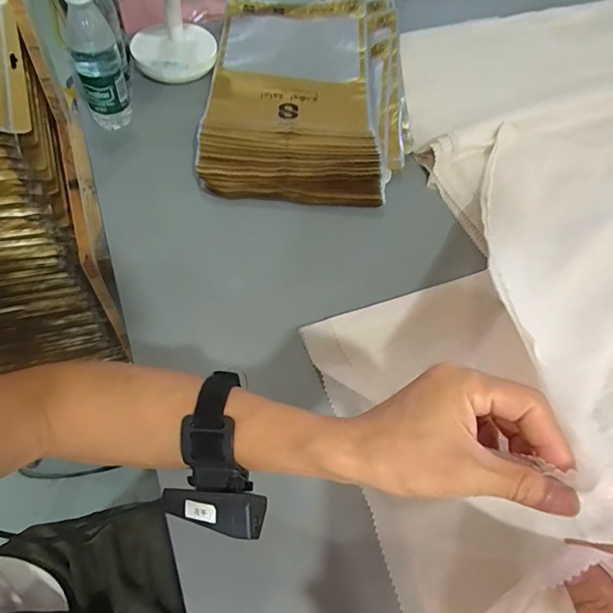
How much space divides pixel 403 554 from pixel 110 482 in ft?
2.801

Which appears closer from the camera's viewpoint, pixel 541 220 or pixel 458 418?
pixel 458 418

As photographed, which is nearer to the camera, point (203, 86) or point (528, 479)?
point (528, 479)

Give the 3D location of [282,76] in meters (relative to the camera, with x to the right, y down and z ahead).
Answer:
(-0.043, -0.367, 0.741)

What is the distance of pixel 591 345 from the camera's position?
46.9 centimetres

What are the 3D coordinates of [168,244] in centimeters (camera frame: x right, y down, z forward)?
(-17.3, -7.5, 53.7)

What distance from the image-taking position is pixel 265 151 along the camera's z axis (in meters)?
0.611

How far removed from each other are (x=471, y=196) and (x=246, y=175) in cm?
30.9

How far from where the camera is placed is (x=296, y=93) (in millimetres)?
721

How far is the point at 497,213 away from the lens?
1.963 feet

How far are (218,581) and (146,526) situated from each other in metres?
0.190

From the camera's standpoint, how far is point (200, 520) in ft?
0.935

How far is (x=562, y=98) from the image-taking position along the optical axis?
749 mm

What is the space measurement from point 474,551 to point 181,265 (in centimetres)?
44.3

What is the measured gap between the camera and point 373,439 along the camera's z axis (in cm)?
26.4

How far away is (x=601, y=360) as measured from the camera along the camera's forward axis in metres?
0.452

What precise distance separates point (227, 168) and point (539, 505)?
0.510 metres

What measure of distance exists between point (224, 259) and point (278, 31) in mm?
471

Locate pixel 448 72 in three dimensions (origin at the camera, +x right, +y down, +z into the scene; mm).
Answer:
(219, -368, 760)

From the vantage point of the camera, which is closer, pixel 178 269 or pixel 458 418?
pixel 458 418

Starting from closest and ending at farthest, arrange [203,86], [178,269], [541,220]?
[178,269], [541,220], [203,86]

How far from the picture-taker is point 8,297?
23.90 inches

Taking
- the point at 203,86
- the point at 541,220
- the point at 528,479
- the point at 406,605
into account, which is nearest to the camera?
the point at 528,479
